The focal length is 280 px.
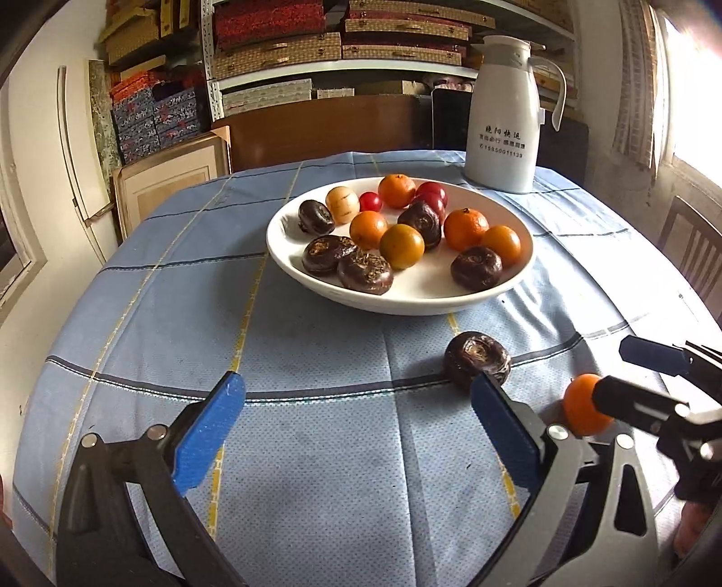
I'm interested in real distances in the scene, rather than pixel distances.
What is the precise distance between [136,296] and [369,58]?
1.196m

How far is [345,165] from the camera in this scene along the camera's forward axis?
524mm

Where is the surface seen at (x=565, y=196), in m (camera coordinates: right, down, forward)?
(0.411, -0.198, 0.407)

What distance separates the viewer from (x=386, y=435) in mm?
138

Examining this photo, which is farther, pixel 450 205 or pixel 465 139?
pixel 465 139

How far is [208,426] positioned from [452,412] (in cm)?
12.8

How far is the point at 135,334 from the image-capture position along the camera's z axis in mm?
198

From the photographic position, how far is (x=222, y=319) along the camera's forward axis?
0.212m

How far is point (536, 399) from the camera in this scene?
0.466 ft

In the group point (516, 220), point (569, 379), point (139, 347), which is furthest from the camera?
point (516, 220)

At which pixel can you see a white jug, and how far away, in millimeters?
(503,118), 342 millimeters

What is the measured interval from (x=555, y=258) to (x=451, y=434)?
0.243m

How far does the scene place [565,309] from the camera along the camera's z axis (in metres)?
0.197

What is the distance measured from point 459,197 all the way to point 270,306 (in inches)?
10.25

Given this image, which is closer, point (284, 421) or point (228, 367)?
point (284, 421)

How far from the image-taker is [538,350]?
0.559 feet

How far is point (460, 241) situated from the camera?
23.8cm

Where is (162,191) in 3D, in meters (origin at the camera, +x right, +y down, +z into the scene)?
(-0.867, -0.471, 0.953)

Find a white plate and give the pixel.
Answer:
(406, 298)
